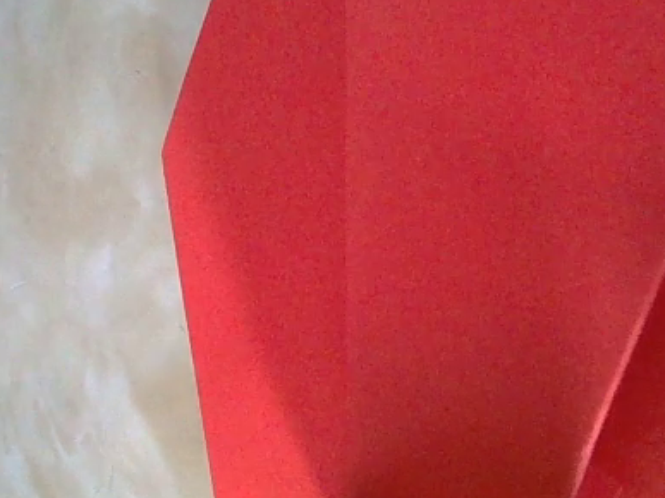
From where this photo was taken, how far away is pixel (275, 359) (cm)? A rough figure will do. Digits only.
=> 10
I want to know how far pixel (531, 107) is from the camera. Report lengths in cm. A rough figure will do. Digits only.
=> 7
what's the real distance pixel (117, 9) to pixel (121, 194)
Report lengths in cm. A rough figure will do. Digits only.
=> 4
How far is pixel (531, 107) from pixel (83, 193) (cm)? A rough figure will do. Digits only.
=> 11
